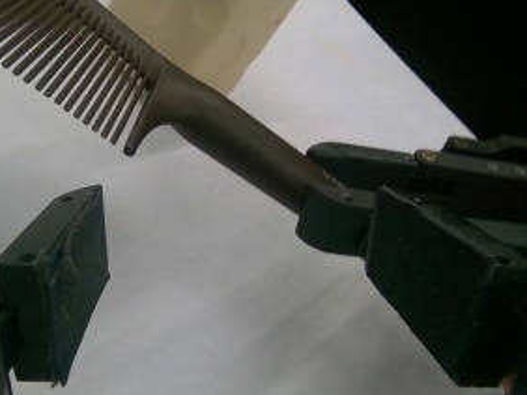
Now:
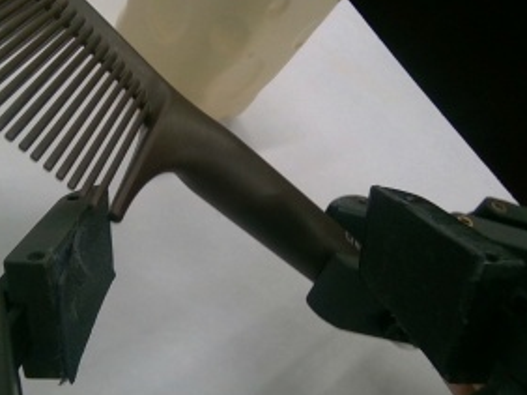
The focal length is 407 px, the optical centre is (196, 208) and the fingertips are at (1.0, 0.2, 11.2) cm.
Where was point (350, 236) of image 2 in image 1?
[327, 173]
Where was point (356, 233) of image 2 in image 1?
[333, 171]
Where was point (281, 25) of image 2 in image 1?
out of view
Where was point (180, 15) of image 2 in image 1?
out of view
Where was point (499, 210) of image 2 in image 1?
[461, 145]
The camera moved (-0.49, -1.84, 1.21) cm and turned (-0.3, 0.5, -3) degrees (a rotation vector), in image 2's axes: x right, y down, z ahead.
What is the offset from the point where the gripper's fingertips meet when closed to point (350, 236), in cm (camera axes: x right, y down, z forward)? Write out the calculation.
In image 1: (327, 173)
Lens distortion: small
Without the rotation = (327, 173) rotated by (0.3, -0.5, 3) degrees = (325, 178)
Shift in y = 178 - 236 = -58 px
Pixels from centre = 178 - 208 = -30 px
Depth = (focal length * move down - pixels from centre * move ahead) / shift = (407 * (-1.84) - (-30) * 1.21) / (-58) = (-748.88 - (-36.3)) / (-58) = -712.58 / (-58) = 12.3 cm
Right of the camera = (x - centre x) * depth / focal length = (350 - 196) * 12.3 / 407 = 4.7 cm
Down from the camera = (y - centre y) * depth / focal length = (236 - 208) * 12.3 / 407 = 0.8 cm
From the fingertips = (right, down, depth) - fingertips = (4.7, 0.8, 12.3) - (1.0, 0.2, 11.2) = (3.7, 0.6, 1.1) cm
Between the fingers? maybe
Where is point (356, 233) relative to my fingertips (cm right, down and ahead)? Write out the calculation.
In image 1: (333, 171)
Lens distortion: small
Without the rotation = (333, 171) rotated by (0.3, -0.5, 3) degrees = (331, 176)
Shift in y = 176 - 233 = -57 px
Pixels from centre = 176 - 208 = -32 px
Depth = (focal length * move down - pixels from centre * move ahead) / shift = (407 * (-1.84) - (-32) * 1.21) / (-57) = (-748.88 - (-38.72)) / (-57) = -710.16 / (-57) = 12.5 cm
Right of the camera = (x - centre x) * depth / focal length = (356 - 196) * 12.5 / 407 = 4.9 cm
Down from the camera = (y - centre y) * depth / focal length = (233 - 208) * 12.5 / 407 = 0.8 cm
From the fingertips = (right, down, depth) - fingertips = (4.9, 0.8, 12.5) - (1.0, 0.2, 11.2) = (3.9, 0.6, 1.3) cm
Between the fingers? maybe
